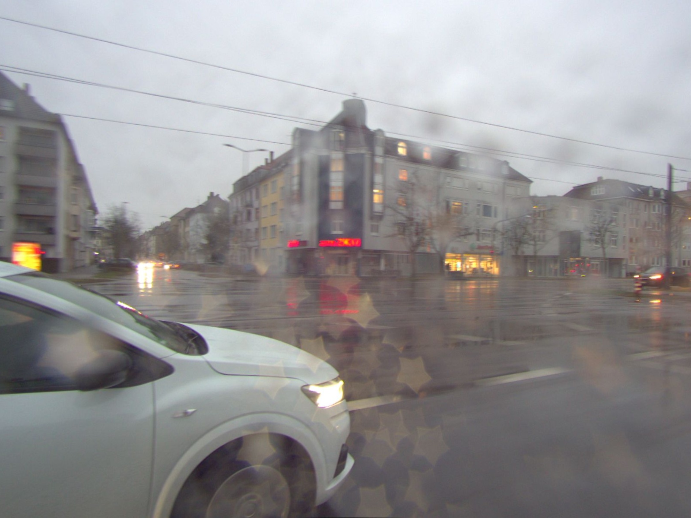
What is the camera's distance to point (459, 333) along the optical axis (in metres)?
8.73

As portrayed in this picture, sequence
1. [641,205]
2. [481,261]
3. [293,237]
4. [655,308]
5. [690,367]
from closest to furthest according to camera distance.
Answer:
1. [690,367]
2. [655,308]
3. [293,237]
4. [481,261]
5. [641,205]

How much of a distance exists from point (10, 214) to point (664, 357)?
4940 cm

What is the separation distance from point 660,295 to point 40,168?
50917mm

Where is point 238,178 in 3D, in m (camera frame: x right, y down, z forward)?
(-7.81, -5.62, 31.14)

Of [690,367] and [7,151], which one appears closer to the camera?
[690,367]

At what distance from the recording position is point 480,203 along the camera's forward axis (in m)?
59.1

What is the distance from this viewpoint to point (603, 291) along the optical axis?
79.5 ft

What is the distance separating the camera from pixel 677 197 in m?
30.9

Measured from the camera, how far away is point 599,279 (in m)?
24.4

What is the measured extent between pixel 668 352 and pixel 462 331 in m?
3.54

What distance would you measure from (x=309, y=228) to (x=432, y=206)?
17.3 meters

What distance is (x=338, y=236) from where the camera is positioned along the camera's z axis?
47.5 m

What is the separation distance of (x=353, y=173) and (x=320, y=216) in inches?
234

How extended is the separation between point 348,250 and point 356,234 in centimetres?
330

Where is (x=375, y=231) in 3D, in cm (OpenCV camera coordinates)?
(354, -312, 4955)

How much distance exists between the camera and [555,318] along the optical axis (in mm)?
25294

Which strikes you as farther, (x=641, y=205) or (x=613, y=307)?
(x=641, y=205)

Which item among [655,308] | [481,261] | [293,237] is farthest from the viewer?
[481,261]

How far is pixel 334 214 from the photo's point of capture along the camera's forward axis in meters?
48.1

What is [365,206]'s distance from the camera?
1913 inches

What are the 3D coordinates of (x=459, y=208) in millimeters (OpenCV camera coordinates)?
(15508, -6554, 57289)

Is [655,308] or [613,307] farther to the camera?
[613,307]
